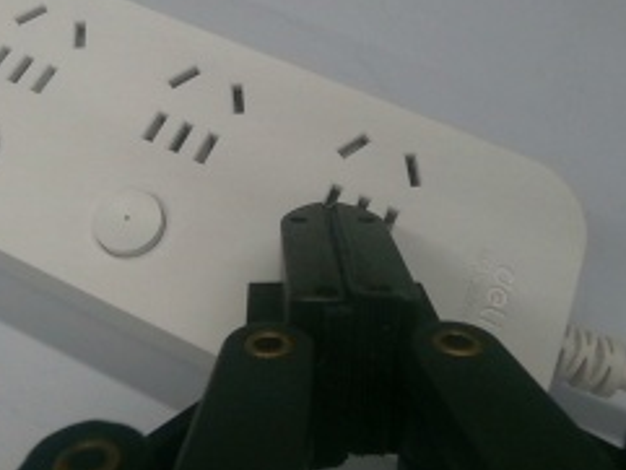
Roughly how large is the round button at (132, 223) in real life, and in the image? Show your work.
Physical size ≈ 1.4 cm
Edge pixels: (94, 223), (164, 223)
Apparent size = 164 - 94 = 70 px
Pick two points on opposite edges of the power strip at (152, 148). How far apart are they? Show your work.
Physical size ≈ 6.8 cm
Edge pixels: (89, 310), (199, 30)
Apparent size = √((199 - 89)² + (310 - 30)²) = 301 px
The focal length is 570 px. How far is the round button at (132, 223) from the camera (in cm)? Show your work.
Distance = focal length · physical size / apparent size = 570 · 1.4 / 70 = 11.4 cm
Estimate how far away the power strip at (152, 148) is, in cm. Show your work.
Distance = focal length · physical size / apparent size = 570 · 6.8 / 301 = 12.9 cm
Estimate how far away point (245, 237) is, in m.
0.11
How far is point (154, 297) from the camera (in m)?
0.11
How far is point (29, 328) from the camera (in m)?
0.14
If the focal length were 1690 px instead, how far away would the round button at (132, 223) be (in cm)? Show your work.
Distance = focal length · physical size / apparent size = 1690 · 1.4 / 70 = 33.8 cm
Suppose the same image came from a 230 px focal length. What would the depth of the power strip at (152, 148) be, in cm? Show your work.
Distance = focal length · physical size / apparent size = 230 · 6.8 / 301 = 5.2 cm
